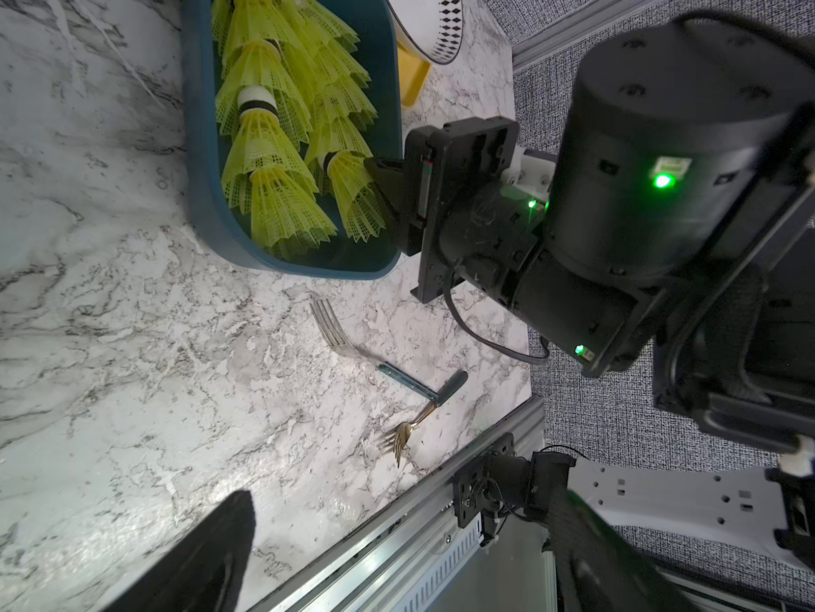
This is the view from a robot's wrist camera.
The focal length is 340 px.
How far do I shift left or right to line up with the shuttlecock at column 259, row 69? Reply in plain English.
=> Roughly 91 mm to the left for the shuttlecock at column 259, row 69.
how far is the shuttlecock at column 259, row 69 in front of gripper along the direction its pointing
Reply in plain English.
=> Approx. 210 mm.
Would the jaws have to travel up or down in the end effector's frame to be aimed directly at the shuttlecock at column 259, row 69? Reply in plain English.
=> In the end effector's frame, the vertical direction toward the shuttlecock at column 259, row 69 is up.
